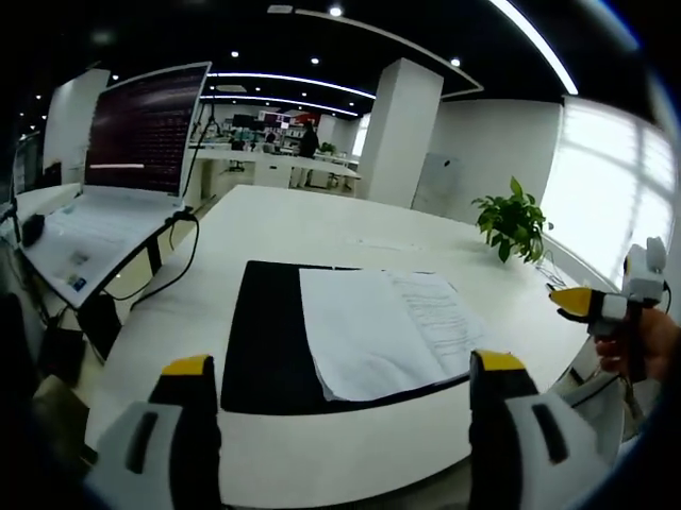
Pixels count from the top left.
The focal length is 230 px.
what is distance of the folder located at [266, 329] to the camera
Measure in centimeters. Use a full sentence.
The folder located at [266, 329] has a depth from the camera of 29.9 centimeters.

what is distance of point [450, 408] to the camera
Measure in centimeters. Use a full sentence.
Point [450, 408] has a depth from the camera of 22.5 centimeters.

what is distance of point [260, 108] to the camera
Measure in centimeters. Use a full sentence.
Point [260, 108] has a depth from the camera of 535.9 centimeters.

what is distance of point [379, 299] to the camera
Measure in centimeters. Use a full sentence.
Point [379, 299] has a depth from the camera of 41.6 centimeters.

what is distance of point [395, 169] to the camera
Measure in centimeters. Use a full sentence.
Point [395, 169] has a depth from the camera of 285.7 centimeters.

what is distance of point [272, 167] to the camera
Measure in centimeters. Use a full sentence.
Point [272, 167] has a depth from the camera of 218.0 centimeters.

